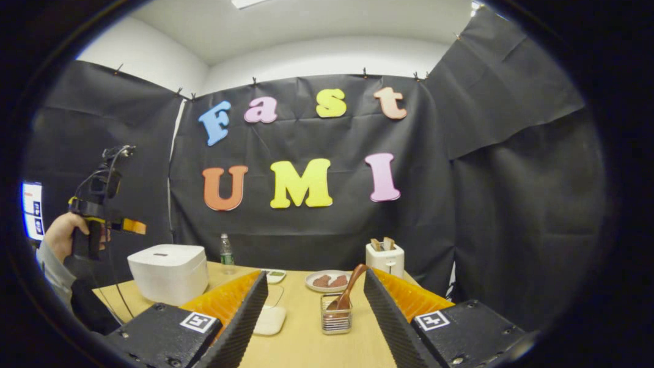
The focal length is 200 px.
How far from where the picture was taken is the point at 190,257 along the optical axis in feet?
1.576

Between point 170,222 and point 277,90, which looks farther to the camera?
point 277,90

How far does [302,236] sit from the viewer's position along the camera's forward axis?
3.409ft

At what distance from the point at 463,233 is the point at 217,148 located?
166.9cm

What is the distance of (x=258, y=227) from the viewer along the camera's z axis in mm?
1056

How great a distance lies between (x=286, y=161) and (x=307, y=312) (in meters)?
0.920

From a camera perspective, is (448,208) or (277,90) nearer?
(448,208)

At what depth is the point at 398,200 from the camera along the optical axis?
1.053 meters

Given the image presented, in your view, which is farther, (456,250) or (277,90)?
(277,90)

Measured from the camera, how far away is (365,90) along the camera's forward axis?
1.255 meters

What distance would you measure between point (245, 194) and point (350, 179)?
0.629m

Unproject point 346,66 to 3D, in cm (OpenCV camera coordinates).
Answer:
(20.2, -122.9, 149.3)

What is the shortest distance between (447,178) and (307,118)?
0.978 m

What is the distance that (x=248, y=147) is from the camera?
3.780ft

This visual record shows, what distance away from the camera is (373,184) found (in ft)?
3.541

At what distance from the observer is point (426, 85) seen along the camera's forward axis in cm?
119.9

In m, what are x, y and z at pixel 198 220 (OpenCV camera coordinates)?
(-0.829, 0.259, 1.049)

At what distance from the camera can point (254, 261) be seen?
1.010 metres

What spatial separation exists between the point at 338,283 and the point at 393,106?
1.238 meters

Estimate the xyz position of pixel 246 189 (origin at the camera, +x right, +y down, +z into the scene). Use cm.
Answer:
(-48.5, 3.1, 110.0)

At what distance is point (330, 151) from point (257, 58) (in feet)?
5.653
